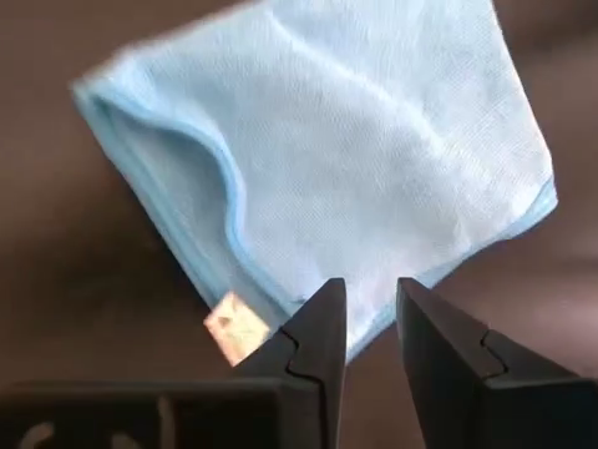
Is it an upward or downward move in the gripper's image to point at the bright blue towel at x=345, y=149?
Up
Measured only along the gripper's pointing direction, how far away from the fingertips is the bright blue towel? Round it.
Around 3 in
